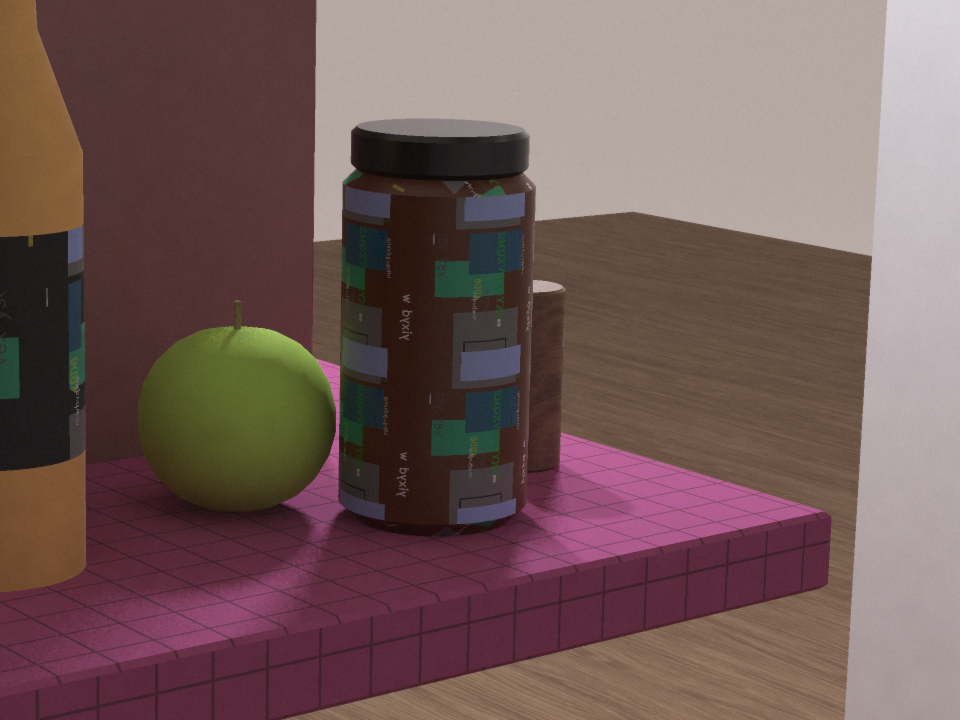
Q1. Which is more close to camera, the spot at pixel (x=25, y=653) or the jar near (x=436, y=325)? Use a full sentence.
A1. Between the spot at pixel (x=25, y=653) and the jar near (x=436, y=325), the one more in the foreground is the spot at pixel (x=25, y=653).

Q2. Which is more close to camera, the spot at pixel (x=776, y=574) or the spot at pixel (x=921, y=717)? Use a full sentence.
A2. Between the spot at pixel (x=776, y=574) and the spot at pixel (x=921, y=717), the one more in the foreground is the spot at pixel (x=776, y=574).

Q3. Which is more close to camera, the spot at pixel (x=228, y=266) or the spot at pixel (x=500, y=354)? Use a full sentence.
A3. Between the spot at pixel (x=228, y=266) and the spot at pixel (x=500, y=354), the one more in the foreground is the spot at pixel (x=500, y=354).

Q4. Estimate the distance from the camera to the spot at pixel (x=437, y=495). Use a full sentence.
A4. The spot at pixel (x=437, y=495) appears at a camera distance of 0.832 m.

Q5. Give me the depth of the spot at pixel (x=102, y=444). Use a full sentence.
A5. Seen from the camera, the spot at pixel (x=102, y=444) lies at a depth of 0.932 m.

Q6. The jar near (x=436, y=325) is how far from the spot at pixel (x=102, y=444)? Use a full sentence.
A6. The actual distance between the spot at pixel (x=102, y=444) and the jar near (x=436, y=325) is close to 0.179 m.

